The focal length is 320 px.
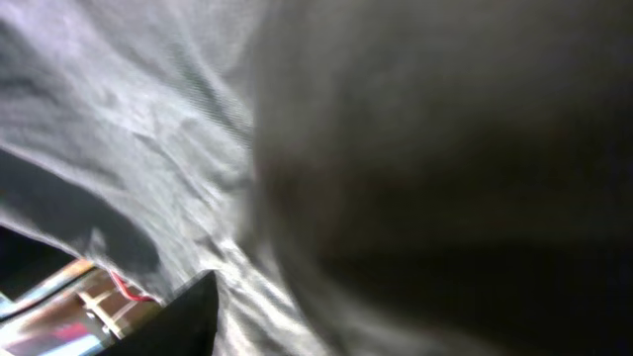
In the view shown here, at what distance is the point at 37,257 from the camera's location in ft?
0.697

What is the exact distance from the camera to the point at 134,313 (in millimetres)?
1183

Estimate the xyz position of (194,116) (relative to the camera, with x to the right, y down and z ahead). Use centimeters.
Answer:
(-4.9, -2.5, 13.0)

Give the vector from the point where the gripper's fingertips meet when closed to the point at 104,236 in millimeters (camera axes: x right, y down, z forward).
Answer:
(-144, 7, 125)

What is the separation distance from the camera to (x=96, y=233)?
0.724 feet

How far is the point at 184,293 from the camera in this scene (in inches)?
2.98

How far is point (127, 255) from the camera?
214mm

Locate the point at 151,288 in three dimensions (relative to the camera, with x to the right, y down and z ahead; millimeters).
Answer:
(-107, 74, 210)

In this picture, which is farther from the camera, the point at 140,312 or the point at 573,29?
the point at 140,312

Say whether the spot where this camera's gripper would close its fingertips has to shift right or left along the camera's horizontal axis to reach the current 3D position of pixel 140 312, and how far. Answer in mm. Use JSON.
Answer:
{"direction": "left", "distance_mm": 648}

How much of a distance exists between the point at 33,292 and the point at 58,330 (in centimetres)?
127.1

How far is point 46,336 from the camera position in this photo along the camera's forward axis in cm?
111.2

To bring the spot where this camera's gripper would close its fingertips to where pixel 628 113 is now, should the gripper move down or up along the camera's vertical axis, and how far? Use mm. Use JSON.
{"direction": "up", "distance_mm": 44}

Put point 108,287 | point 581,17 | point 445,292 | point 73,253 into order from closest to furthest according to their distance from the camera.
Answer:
point 581,17 → point 445,292 → point 73,253 → point 108,287

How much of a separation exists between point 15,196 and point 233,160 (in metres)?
0.208

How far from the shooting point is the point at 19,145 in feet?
0.762

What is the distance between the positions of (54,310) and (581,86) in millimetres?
1550

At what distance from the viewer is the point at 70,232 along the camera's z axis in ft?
0.723

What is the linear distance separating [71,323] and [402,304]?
1.493 m

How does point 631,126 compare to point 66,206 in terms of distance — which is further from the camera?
point 66,206

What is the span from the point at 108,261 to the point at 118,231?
0.073 feet

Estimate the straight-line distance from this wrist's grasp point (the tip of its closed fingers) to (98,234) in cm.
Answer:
19.5

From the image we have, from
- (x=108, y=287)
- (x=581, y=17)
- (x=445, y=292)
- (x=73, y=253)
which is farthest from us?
(x=108, y=287)

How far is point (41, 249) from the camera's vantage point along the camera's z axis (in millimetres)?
216

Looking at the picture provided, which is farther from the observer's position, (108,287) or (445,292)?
(108,287)

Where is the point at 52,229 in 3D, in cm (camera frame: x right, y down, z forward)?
(-18.1, 3.7, 22.0)

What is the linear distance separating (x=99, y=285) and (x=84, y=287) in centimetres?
4.7
